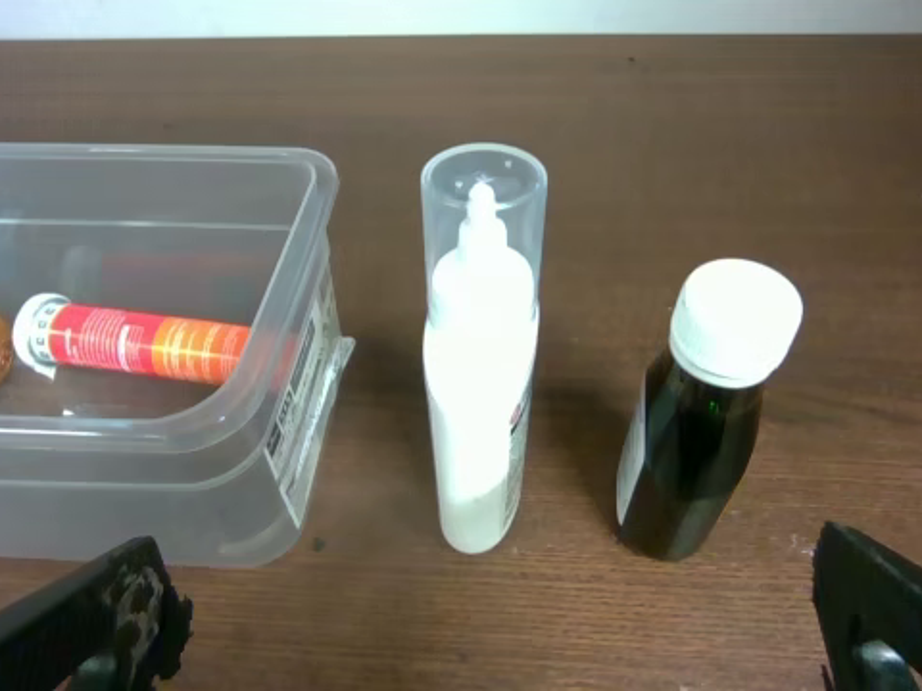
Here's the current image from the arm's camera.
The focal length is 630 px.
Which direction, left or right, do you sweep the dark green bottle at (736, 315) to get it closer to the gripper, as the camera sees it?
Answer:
left
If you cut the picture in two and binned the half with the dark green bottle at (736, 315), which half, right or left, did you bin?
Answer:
right
